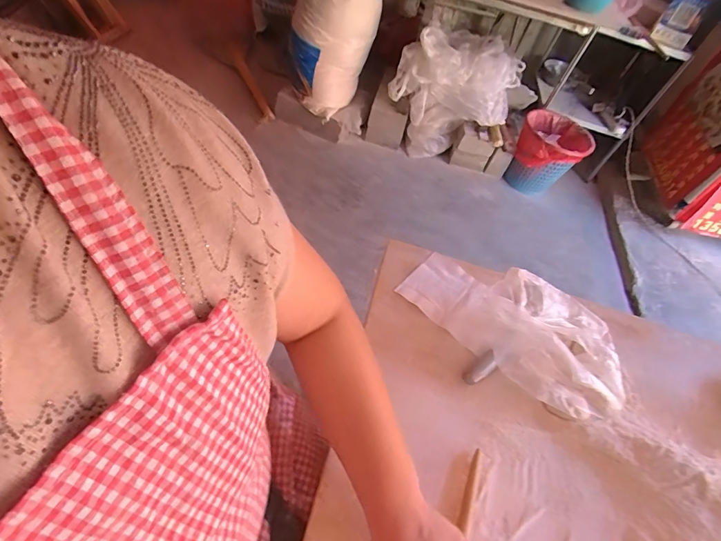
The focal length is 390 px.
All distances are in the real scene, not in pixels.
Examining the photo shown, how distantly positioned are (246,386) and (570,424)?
388 millimetres

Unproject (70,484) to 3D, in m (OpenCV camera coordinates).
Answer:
(-0.119, 0.088, 0.158)

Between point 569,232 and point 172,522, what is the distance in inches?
52.13

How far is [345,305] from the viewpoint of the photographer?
1.176 feet

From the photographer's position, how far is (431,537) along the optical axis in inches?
12.99

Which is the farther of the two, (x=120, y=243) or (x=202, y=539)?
(x=202, y=539)

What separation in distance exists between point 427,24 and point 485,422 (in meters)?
0.918

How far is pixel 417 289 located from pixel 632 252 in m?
0.943

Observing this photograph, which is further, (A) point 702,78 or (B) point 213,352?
(A) point 702,78

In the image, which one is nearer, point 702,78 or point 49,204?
point 49,204

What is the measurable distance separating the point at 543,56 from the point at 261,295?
4.480ft

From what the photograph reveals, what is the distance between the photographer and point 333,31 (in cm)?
102.3

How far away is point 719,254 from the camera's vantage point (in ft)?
3.411

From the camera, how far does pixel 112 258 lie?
6.31 inches

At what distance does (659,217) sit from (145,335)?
143.9cm

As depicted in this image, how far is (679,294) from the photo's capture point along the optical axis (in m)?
1.024

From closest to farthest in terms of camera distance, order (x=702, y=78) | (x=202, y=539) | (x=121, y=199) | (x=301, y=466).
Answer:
(x=121, y=199) < (x=202, y=539) < (x=301, y=466) < (x=702, y=78)

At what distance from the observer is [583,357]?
448mm

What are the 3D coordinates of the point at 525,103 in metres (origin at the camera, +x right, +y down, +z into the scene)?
(0.498, -0.502, 1.161)

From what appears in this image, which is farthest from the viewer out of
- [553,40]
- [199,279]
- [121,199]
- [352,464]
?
[553,40]

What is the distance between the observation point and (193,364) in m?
0.197

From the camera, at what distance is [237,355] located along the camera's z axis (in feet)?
0.732

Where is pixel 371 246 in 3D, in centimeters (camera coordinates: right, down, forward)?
(3.4, -7.7, 120.9)
